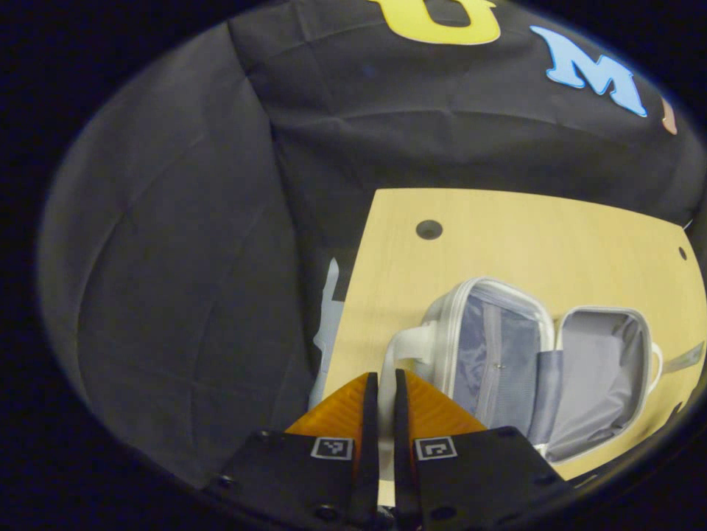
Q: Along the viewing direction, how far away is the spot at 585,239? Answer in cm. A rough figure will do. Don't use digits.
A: Thirty-five centimetres
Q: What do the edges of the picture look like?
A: Dark, with a rounded fisheye border
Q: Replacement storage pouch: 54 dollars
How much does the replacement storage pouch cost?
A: 54 dollars
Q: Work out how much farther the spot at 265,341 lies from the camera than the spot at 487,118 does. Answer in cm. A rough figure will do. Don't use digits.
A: Thirty centimetres
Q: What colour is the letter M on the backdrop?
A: Light blue
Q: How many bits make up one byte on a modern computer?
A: Eight
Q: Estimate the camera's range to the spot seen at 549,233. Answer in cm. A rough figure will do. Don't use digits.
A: Forty centimetres
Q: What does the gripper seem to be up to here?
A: It seems to be reaching toward an open zippered case on a table, perhaps to handle it.
